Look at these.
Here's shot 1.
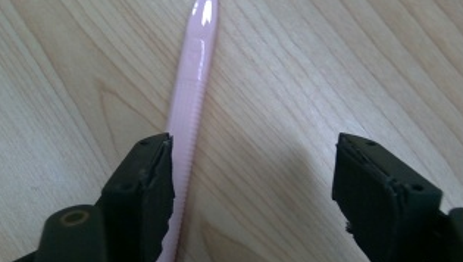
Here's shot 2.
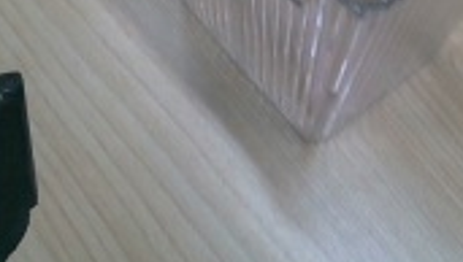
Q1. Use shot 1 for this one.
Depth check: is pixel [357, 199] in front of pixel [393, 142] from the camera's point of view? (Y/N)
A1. Y

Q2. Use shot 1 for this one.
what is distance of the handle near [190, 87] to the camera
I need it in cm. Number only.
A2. 12.4

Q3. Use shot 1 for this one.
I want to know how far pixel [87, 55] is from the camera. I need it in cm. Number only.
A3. 13.5

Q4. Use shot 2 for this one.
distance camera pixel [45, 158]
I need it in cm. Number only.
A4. 23.8

